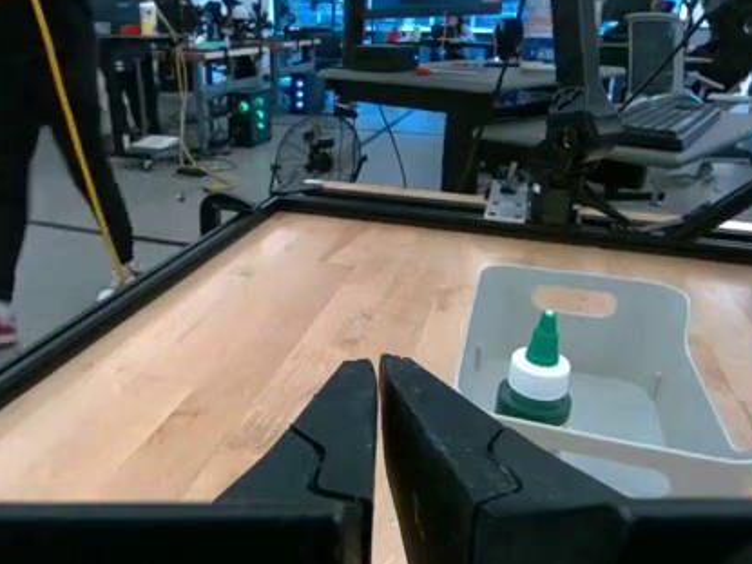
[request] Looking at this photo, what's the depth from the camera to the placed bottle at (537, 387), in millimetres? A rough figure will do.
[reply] Approx. 278 millimetres
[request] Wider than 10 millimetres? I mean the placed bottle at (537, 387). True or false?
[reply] True
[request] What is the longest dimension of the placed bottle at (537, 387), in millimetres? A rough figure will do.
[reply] Approx. 53 millimetres
